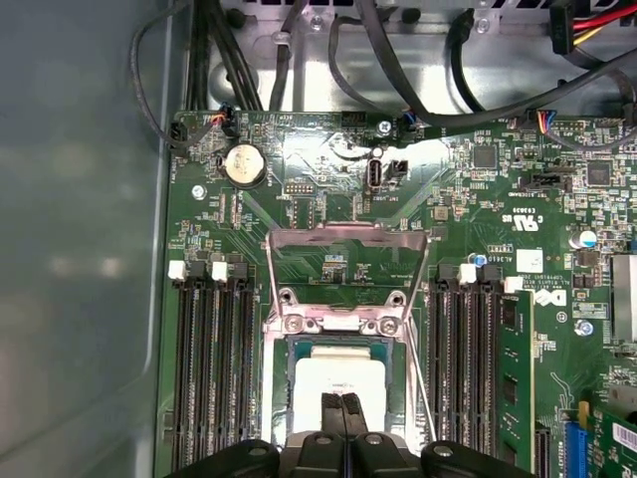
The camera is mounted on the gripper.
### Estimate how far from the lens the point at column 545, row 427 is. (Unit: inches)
approx. 7 inches

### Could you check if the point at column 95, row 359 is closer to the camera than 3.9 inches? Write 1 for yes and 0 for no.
0

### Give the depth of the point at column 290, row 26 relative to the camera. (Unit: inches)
approx. 9 inches

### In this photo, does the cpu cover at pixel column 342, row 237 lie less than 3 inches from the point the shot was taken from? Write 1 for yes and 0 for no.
0

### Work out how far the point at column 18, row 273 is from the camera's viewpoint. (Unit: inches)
approx. 4 inches

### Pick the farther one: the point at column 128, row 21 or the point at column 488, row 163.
the point at column 488, row 163

